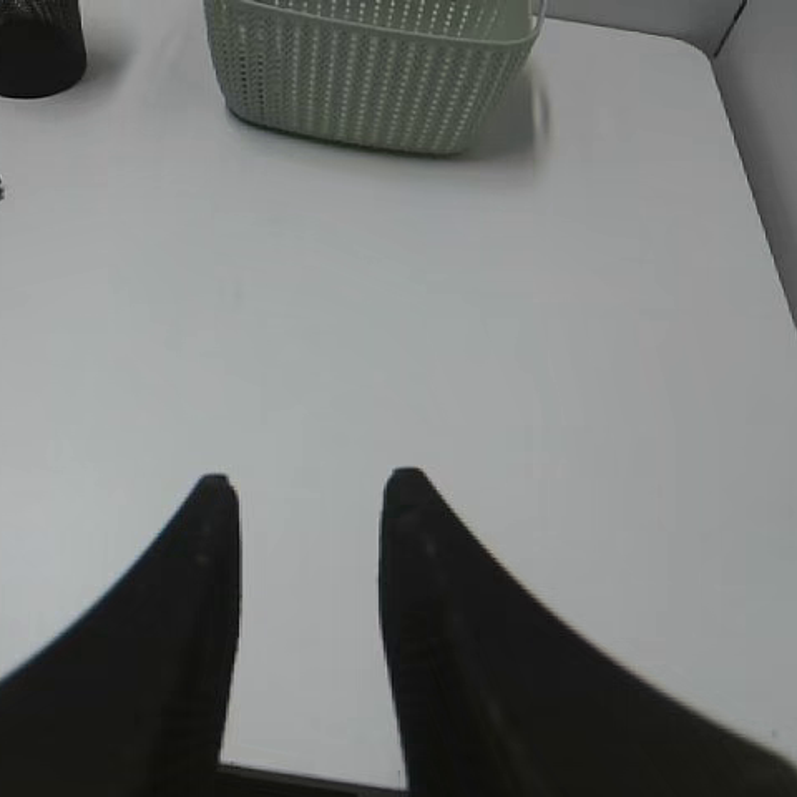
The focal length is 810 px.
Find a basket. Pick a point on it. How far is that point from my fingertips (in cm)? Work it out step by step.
Where the fingertips would meet: pixel (315, 539), depth: about 12.1 cm
Basket: pixel (404, 75), depth: about 45.7 cm
Ahead = object depth - fingertip depth = 45.7 - 12.1 = 33.6 cm
Right of the fingertips: about 4.6 cm
Down from the fingertips: about -18.9 cm
Straight-line distance = sqrt(ahead^2 + right^2 + down^2) = sqrt(33.6^2 + 4.6^2 + (-18.9)^2) = 38.8 cm
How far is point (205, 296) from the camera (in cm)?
41.9
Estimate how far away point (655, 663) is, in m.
0.33
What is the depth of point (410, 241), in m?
0.46
